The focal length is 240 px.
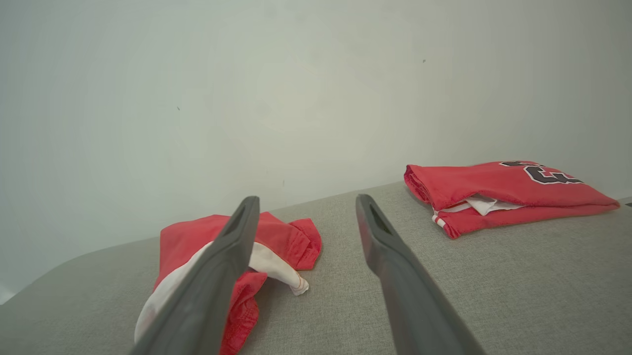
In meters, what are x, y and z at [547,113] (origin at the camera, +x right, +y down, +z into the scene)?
(0.546, -0.190, 0.546)

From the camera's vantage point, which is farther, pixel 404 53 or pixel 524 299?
pixel 404 53

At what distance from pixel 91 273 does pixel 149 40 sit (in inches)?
19.66

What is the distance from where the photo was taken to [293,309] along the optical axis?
242 mm

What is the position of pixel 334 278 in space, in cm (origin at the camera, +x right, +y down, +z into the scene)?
(2.0, 9.3, 26.6)

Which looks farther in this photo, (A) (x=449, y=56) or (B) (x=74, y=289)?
(A) (x=449, y=56)

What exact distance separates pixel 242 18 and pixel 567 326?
671 millimetres

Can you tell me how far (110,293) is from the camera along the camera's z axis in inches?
13.51

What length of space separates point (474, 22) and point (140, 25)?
0.717 metres

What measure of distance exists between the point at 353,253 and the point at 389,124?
1.269ft

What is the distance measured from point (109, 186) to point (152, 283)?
487 millimetres

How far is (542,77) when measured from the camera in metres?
0.518

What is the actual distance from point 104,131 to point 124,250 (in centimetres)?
33.2

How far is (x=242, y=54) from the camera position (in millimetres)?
527

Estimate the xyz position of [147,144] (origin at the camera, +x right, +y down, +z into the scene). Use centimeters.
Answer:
(-42.8, -12.7, 60.8)

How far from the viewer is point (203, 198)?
660mm

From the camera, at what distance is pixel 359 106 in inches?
22.00

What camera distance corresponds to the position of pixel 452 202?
294 millimetres

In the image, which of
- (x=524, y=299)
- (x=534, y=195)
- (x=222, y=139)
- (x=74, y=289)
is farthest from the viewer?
(x=222, y=139)

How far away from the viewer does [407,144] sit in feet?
1.928

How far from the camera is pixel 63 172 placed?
0.647 metres

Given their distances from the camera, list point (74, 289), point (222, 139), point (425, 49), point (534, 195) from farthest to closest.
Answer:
1. point (222, 139)
2. point (425, 49)
3. point (74, 289)
4. point (534, 195)

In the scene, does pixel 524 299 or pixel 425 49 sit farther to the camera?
pixel 425 49
